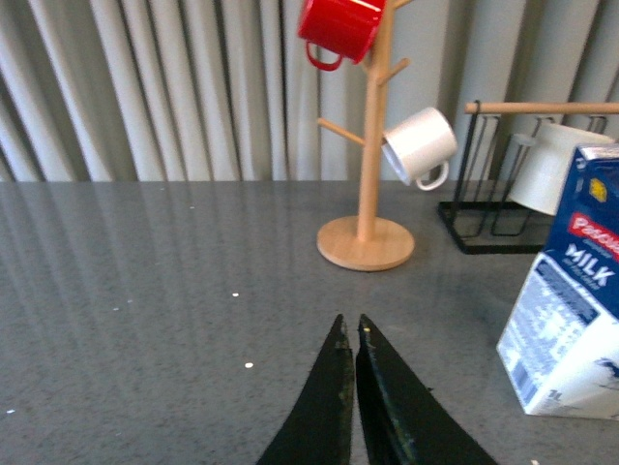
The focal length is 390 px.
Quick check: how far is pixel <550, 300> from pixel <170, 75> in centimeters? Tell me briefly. From pixel <550, 300> to pixel <170, 75> it is 60.3 centimetres.
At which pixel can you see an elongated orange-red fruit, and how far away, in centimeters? I'd need a view that shows the elongated orange-red fruit, and this one doesn't.
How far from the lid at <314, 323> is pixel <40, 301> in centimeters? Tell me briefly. I can't tell, because I don't see any lid.
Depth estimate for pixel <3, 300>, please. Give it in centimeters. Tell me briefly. Looking through the camera, pixel <3, 300> is about 41.9 centimetres away.
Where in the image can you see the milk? <573, 290>
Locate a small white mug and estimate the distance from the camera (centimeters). <420, 145>, 42.7 centimetres
